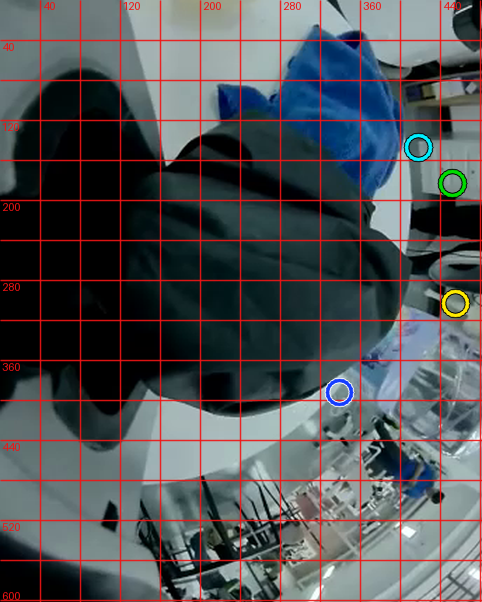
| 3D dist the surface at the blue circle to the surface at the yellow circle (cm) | 145.2 |
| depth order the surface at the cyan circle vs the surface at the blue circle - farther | surface at the blue circle |
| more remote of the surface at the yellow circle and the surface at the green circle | surface at the yellow circle |
